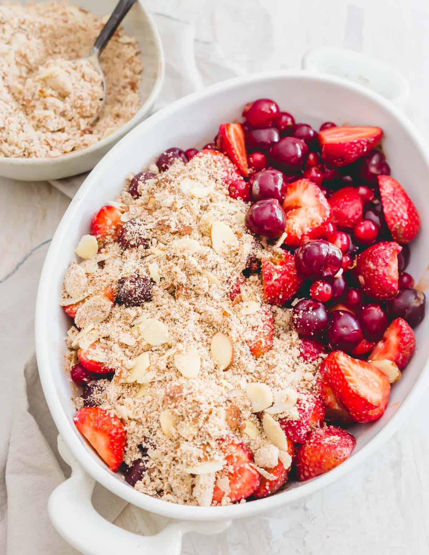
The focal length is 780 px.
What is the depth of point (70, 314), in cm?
38.7
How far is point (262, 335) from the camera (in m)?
0.38
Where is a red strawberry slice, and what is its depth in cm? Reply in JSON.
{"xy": [357, 386], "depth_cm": 36.3}
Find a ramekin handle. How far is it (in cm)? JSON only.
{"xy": [359, 71], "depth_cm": 45.2}
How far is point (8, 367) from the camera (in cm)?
44.3
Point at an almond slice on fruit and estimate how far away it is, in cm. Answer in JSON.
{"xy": [206, 467], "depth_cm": 34.5}
